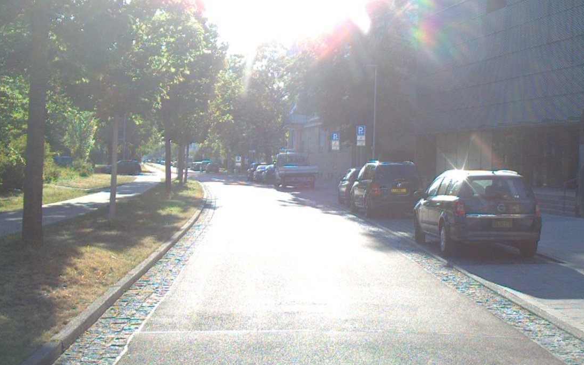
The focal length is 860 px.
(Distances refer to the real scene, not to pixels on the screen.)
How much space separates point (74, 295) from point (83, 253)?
254 centimetres

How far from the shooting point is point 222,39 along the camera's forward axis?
113 ft

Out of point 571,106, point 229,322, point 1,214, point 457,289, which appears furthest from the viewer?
point 571,106

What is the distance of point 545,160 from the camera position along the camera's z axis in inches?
1554

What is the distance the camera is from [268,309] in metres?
9.52

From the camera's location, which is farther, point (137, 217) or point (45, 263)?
point (137, 217)

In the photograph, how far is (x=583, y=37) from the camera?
3436 cm

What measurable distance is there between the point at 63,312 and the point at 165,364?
2.13 metres

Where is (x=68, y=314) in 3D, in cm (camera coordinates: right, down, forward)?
(-222, 125, 866)

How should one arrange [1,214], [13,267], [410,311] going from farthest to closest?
[1,214], [13,267], [410,311]

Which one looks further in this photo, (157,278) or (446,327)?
(157,278)

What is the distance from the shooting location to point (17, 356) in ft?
22.0

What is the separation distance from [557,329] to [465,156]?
39.1 metres

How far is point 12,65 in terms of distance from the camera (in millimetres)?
22999

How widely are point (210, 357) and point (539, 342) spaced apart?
10.4ft

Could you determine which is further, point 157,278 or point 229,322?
point 157,278

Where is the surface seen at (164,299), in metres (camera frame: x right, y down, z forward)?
(-1.50, 1.32, 10.23)

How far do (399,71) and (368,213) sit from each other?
35.6 metres

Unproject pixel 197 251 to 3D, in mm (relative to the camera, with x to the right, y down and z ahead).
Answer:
(-1670, 1163, 15335)

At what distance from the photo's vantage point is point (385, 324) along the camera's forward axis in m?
8.58

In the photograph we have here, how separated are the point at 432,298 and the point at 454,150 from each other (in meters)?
39.0

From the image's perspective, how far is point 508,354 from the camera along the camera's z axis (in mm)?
7495

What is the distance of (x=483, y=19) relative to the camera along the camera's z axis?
142 feet
